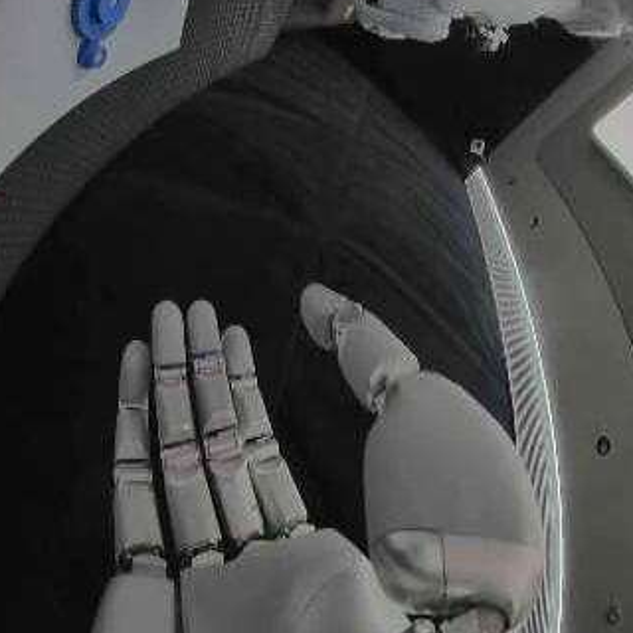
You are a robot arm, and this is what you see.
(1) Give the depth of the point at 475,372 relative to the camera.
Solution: 134.7 centimeters
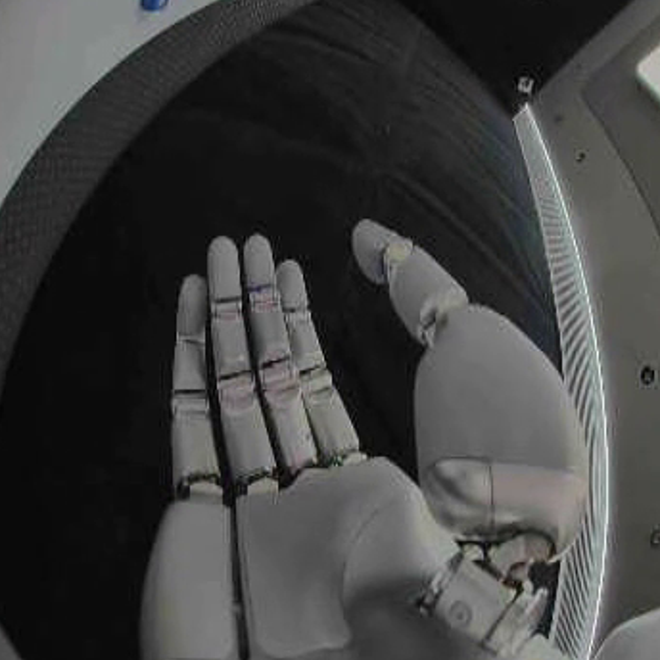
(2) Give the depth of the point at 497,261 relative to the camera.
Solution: 118.4 centimeters
